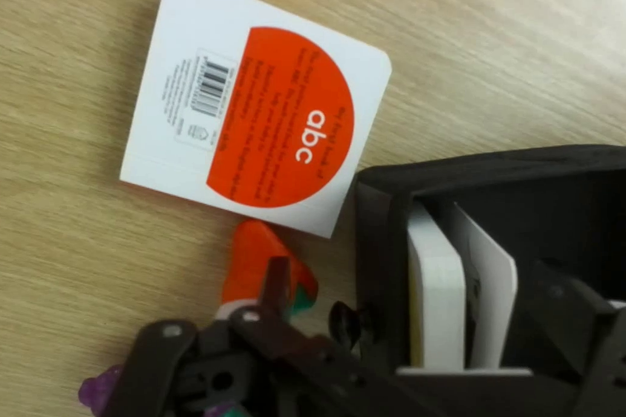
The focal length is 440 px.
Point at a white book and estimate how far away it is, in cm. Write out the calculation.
Pixel: (436, 277)
Edge pixels: (409, 287), (465, 286)
Span in the image = sqrt((465 - 409)**2 + (287 - 286)**2) = 56 px
True span ~ 1.9 cm
Distance = focal length * true span / span in the image = 440 * 1.9 / 56 = 14.9 cm
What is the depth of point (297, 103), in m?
0.196
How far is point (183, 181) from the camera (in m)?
0.198
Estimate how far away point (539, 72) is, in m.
0.233
